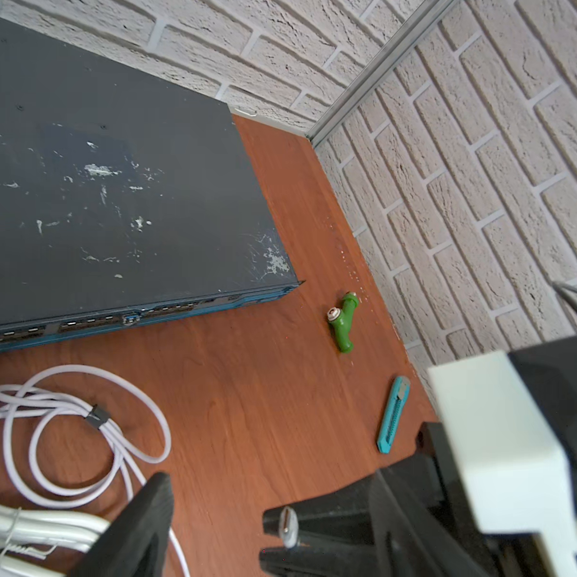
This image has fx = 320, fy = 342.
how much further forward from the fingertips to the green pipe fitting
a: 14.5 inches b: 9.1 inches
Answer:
a
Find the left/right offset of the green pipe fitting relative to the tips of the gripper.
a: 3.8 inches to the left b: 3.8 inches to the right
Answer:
b
